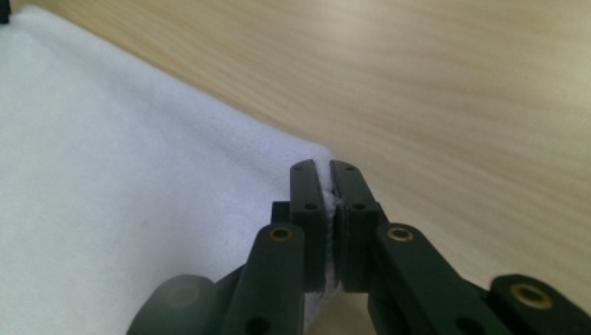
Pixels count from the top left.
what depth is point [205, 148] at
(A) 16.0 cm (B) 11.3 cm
(A)

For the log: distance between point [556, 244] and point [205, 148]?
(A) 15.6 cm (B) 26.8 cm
(A)

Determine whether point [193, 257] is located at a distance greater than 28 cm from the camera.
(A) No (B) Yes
(A)

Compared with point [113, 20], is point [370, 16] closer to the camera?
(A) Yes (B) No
(A)

